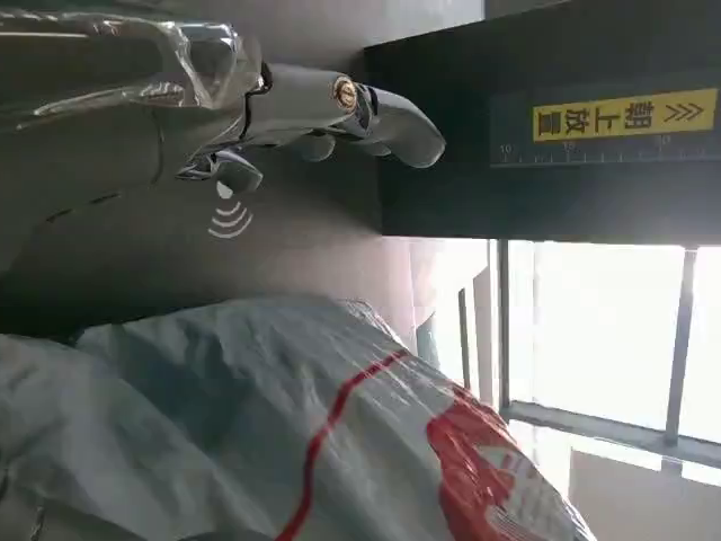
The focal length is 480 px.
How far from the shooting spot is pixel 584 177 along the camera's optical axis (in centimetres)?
31.4

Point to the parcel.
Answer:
(292, 416)

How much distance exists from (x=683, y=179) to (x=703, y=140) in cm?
2.3

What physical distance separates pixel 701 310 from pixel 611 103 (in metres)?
2.38

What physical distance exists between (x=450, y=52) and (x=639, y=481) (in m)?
2.70

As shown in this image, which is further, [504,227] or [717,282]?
[717,282]

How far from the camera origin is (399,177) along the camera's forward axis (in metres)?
0.38

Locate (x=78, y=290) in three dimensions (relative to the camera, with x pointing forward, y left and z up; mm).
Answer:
(183, 112, -8)

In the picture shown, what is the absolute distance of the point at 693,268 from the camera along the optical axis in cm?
218.8

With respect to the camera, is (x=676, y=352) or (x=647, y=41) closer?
(x=647, y=41)

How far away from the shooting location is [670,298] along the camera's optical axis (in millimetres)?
2254

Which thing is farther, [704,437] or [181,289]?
[704,437]

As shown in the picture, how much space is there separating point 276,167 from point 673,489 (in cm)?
278.1

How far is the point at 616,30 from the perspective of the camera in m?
0.28

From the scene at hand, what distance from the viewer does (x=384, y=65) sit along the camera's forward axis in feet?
1.18

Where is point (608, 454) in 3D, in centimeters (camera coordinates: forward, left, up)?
(244.7, -122.1, -91.0)

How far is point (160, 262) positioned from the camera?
0.715ft

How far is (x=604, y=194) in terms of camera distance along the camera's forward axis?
311 mm
